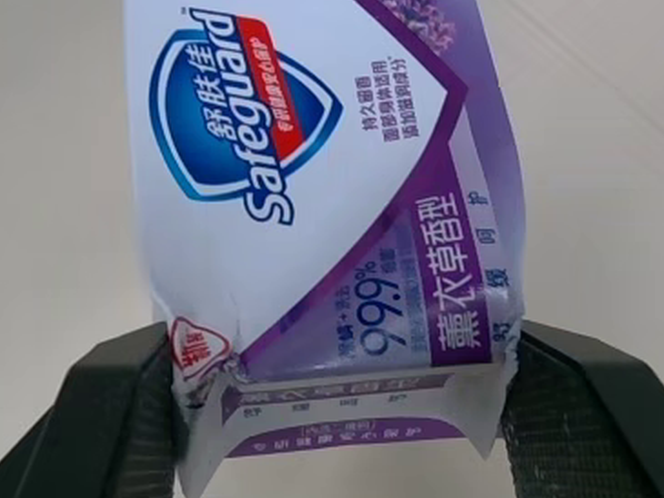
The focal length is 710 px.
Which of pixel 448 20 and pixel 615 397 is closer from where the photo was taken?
pixel 615 397

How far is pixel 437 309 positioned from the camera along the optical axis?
8.6 cm

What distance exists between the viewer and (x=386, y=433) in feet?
0.320

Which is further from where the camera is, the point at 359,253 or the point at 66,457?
the point at 359,253

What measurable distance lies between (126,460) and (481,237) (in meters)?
0.050

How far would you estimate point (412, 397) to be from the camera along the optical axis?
91mm

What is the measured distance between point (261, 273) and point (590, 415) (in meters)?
0.040

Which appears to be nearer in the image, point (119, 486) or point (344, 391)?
point (119, 486)

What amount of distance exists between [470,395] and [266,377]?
0.091 feet

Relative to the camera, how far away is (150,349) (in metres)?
0.083

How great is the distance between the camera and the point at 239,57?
0.102m

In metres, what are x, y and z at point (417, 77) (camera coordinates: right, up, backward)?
(0.012, 0.024, -0.103)

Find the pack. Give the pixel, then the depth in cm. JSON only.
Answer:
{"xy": [315, 135], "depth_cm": 9.6}

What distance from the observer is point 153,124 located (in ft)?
0.316

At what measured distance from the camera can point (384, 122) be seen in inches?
3.86

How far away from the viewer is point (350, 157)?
0.095 metres

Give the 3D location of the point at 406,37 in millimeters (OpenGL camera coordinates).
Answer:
(11, 31, -107)
